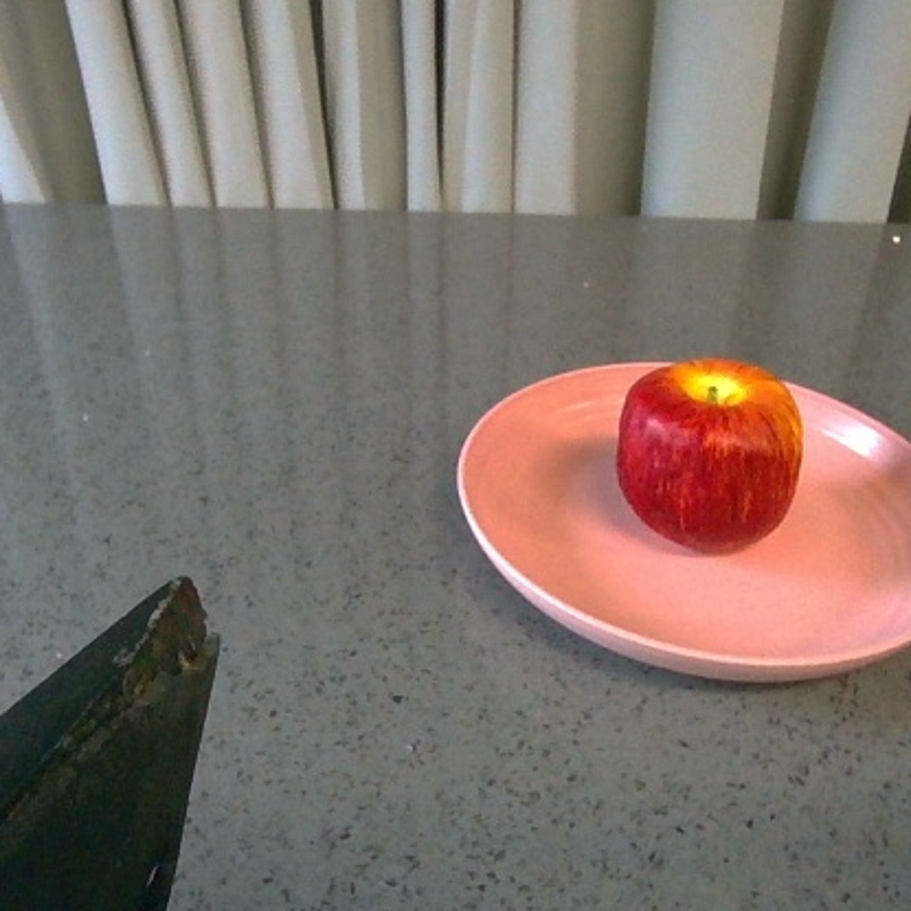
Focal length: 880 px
**Question:** The apple lands on which side, left or right, if the image is flipped top-to-bottom?
**Answer:** right

**Question:** To push the apple off the farther of the photo's left and right edges, which side of it do I poke, left or right?
**Answer:** right

